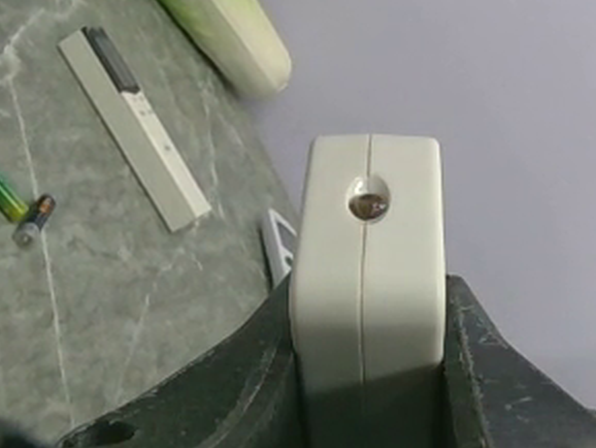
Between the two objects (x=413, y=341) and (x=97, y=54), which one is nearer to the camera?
(x=413, y=341)

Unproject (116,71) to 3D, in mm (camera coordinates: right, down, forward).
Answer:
(-123, -106, 579)

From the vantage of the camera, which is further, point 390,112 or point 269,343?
point 390,112

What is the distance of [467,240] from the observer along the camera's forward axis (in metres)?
0.84

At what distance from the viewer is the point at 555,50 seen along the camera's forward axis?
0.80m

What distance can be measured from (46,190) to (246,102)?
1.405 feet

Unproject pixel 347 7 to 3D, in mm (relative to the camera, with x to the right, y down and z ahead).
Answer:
(55, -237, 877)

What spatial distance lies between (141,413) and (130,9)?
2.261ft

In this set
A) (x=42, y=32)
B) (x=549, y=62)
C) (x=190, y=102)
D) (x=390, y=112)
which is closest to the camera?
(x=42, y=32)

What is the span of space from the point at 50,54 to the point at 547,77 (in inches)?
19.22

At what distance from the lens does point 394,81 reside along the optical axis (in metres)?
0.86

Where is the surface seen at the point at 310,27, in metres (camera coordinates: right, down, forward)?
(0.015, -0.216, 0.891)

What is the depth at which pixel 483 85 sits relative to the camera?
2.722ft

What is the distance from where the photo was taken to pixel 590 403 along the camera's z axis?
803 mm

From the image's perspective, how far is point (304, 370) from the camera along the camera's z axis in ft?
0.35

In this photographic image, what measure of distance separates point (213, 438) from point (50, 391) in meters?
0.35

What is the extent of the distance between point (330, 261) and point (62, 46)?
52.1 cm

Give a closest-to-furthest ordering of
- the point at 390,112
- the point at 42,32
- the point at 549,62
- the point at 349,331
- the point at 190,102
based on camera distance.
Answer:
1. the point at 349,331
2. the point at 42,32
3. the point at 190,102
4. the point at 549,62
5. the point at 390,112

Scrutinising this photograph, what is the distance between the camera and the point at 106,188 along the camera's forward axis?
540 mm

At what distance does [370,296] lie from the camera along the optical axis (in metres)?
0.10

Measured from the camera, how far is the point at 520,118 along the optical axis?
818mm

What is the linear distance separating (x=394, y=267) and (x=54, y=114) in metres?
0.47

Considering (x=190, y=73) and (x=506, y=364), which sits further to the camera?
(x=190, y=73)
